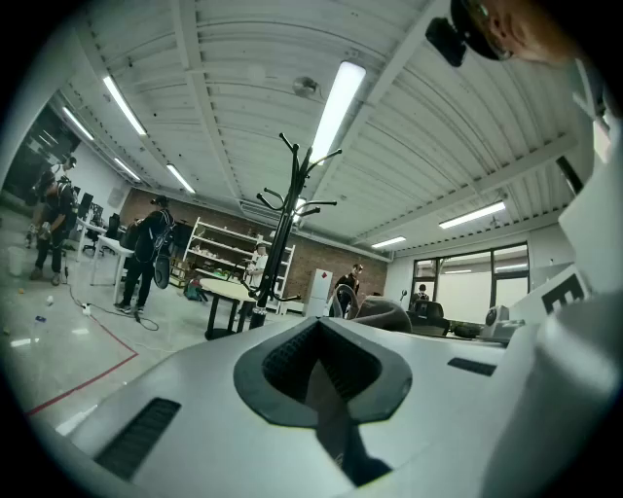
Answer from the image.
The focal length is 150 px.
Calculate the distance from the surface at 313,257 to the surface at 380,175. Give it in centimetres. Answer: roughly 297 cm
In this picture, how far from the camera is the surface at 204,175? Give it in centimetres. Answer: roughly 288 cm
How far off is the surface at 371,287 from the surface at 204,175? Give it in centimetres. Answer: roughly 584 cm
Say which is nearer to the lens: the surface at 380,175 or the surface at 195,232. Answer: the surface at 380,175
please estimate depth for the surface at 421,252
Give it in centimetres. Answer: roughly 388 cm
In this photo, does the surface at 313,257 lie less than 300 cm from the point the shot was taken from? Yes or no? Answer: no
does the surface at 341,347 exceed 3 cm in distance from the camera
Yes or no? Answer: yes
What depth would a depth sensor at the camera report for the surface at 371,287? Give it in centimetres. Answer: roughly 470 cm
